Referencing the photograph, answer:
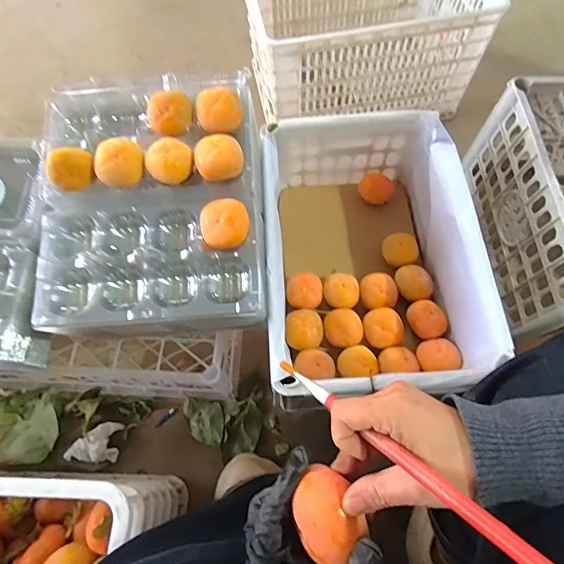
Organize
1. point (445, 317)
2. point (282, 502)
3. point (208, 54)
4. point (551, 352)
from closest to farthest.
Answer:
1. point (282, 502)
2. point (551, 352)
3. point (445, 317)
4. point (208, 54)

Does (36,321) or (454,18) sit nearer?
(36,321)

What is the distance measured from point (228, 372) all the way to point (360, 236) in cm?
33.3

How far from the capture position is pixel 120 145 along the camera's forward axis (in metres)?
0.463

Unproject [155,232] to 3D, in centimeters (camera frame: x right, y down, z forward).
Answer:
(-15.2, -6.1, 48.8)

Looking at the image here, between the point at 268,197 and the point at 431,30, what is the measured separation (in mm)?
493

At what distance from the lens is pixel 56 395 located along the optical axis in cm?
72.1

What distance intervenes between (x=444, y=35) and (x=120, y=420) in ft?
3.058

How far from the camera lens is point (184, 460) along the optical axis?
2.323 ft

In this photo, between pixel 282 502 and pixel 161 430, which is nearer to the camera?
pixel 282 502

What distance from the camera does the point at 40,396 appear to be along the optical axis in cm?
71.6

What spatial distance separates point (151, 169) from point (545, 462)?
1.467 ft

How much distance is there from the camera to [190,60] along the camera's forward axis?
3.468 ft

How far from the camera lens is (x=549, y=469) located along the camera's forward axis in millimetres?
244

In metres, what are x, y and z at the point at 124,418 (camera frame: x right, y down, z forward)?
(-0.265, 0.226, 0.712)

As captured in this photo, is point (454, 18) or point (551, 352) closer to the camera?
point (551, 352)

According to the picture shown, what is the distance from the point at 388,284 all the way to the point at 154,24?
1088mm

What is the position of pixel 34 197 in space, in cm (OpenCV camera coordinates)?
(-32.2, -11.2, 52.4)

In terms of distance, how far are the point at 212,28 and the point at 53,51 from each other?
0.457 m

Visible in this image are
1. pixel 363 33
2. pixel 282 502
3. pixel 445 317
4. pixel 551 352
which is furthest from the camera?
pixel 363 33

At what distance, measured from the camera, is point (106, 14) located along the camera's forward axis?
3.833ft

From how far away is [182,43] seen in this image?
1118 mm

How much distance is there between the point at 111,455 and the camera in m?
0.686
